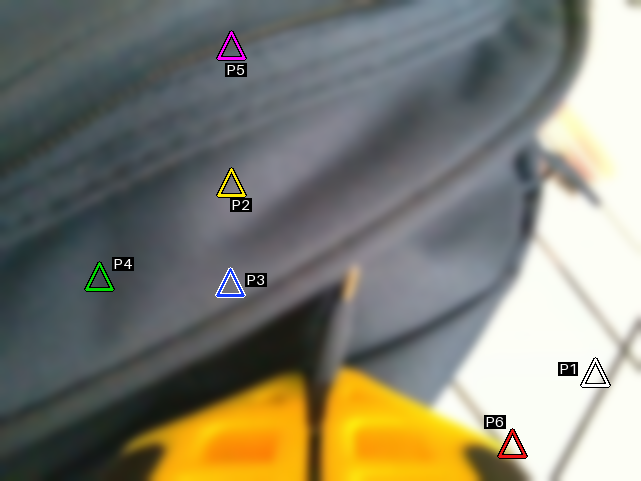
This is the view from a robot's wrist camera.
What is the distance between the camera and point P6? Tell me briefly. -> 0.21 m from the camera.
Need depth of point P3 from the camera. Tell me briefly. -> Estimated at 0.07 m.
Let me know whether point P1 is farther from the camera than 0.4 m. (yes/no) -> no
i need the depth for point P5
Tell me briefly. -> It's roughly 0.07 m from the lens.
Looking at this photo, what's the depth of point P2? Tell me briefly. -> Maybe 0.07 m.
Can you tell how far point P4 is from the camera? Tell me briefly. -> About 0.07 m.
